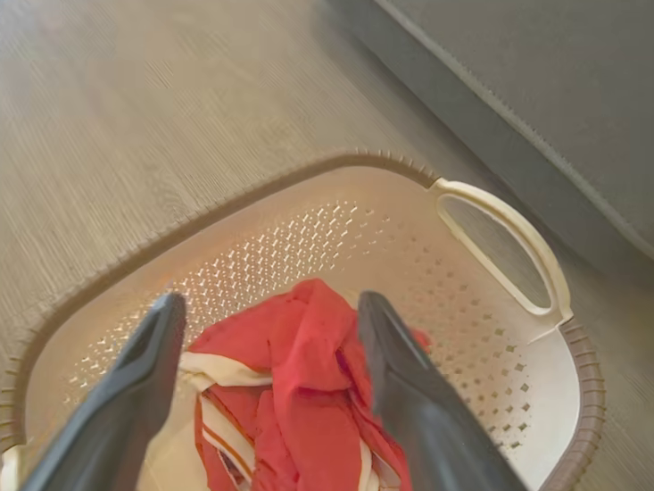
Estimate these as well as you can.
Tell me the distance from the viewpoint to the spot at pixel (355, 489). Answer in cm. A rough figure will do. Just the number. 24
Camera-wise, the spot at pixel (45, 411) or the spot at pixel (567, 150), which is closer? spot at pixel (45, 411)
In three-dimensional space, how far apart are the spot at pixel (45, 411) and the spot at pixel (191, 67), in cm? A rough figure will do. Just the number. 41
Verify: the spot at pixel (491, 383) has smaller depth from the camera than the spot at pixel (191, 67). Reply YES or NO. YES.
Is the spot at pixel (141, 120) nearer than 110cm to the camera or not? Reply YES or NO. YES.
how far away is the spot at pixel (27, 49) from the camera in this shot
Answer in cm. A rough figure will do. Just the number. 46
What is the direct line distance between the spot at pixel (355, 489) and the spot at pixel (141, 120), in cm? A rough figure will do. Just the number. 40
What distance separates the spot at pixel (27, 49) from the spot at pixel (491, 383), in cm? A rough figure will do. Just the number. 57
